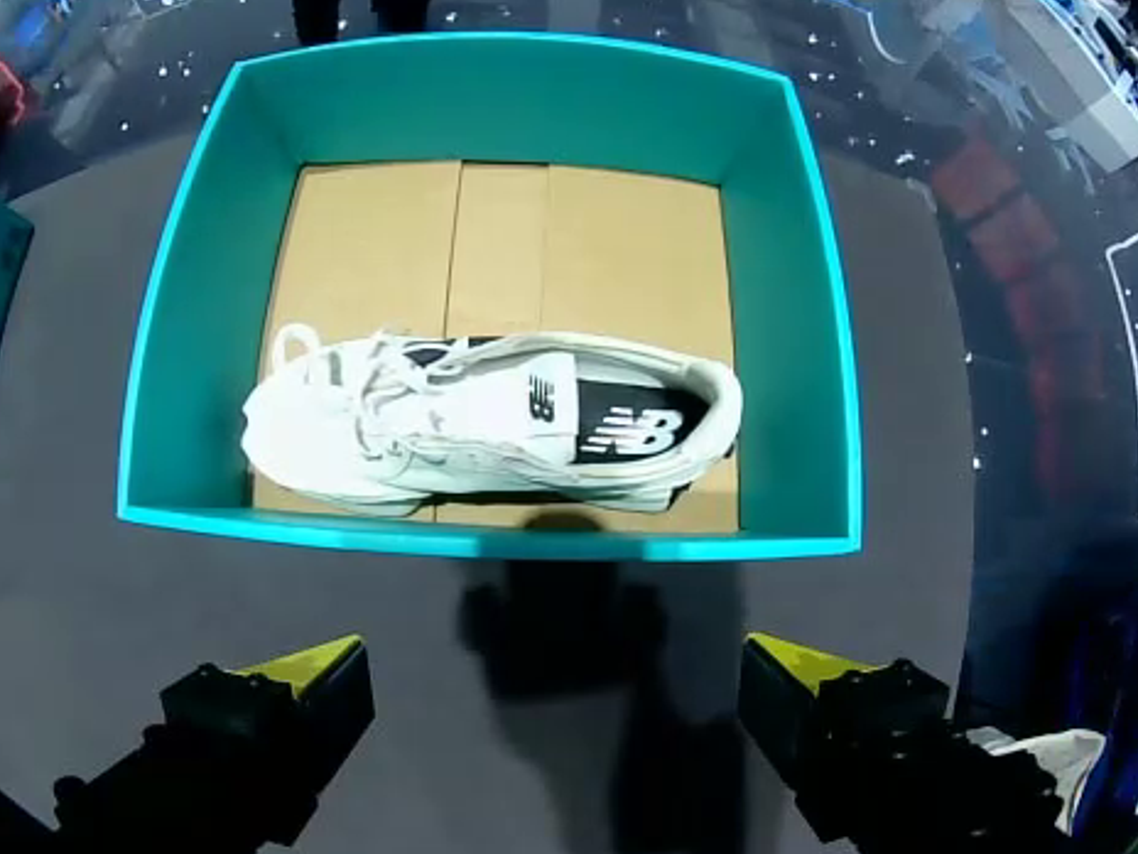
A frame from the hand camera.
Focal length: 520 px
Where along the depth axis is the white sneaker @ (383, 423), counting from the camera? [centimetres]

It's 25.6cm away.

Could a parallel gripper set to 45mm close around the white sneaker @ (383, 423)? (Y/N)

N.

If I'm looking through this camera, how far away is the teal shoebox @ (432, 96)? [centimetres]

About 28.7cm.

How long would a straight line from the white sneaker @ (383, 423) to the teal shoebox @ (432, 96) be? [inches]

Close to 9.2in.

